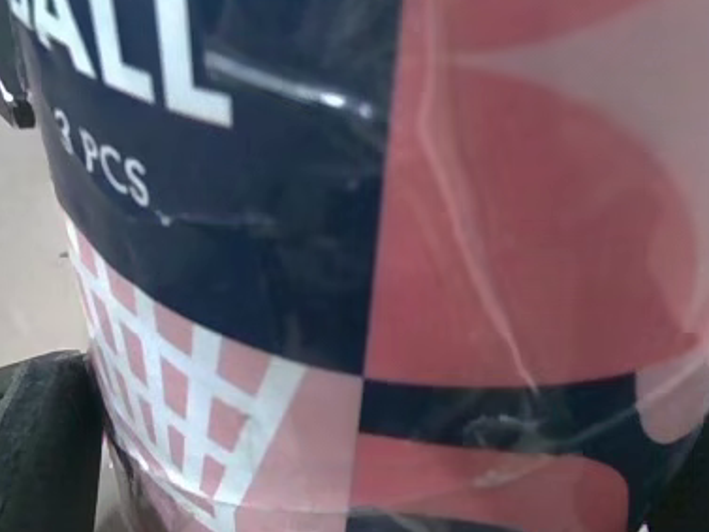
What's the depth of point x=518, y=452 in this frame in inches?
2.2 in
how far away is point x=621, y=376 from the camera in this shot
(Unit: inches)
2.2 in
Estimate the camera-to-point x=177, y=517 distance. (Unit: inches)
2.6 in
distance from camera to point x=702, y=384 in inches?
2.4 in
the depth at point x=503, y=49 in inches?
1.5 in
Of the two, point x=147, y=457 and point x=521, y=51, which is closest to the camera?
Point x=521, y=51
